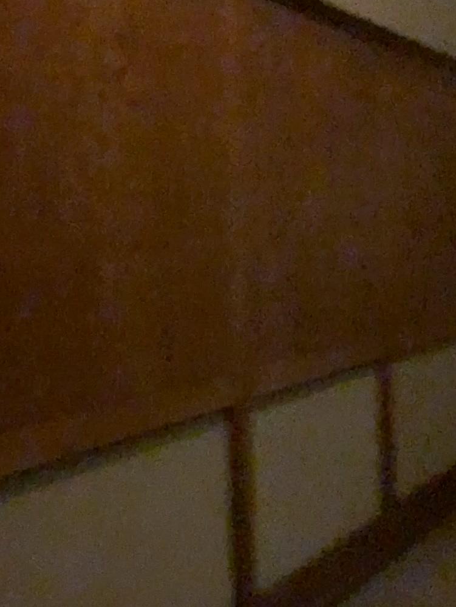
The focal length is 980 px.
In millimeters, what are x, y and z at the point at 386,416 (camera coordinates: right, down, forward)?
(743, 530, 4612)

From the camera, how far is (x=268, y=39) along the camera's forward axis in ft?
11.3

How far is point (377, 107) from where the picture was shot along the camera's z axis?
4.39m

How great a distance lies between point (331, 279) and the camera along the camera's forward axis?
3.97m

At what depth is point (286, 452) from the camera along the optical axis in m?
3.66

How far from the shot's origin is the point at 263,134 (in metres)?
3.41

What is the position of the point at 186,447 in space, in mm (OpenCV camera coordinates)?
(-130, 449, 3035)

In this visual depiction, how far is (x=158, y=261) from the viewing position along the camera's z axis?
2850 mm

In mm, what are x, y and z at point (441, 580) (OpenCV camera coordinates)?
(849, 1103, 3930)

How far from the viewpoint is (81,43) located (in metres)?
2.51

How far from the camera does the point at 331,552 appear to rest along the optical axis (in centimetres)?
403

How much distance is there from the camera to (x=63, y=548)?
251 cm

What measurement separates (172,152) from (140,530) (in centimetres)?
111
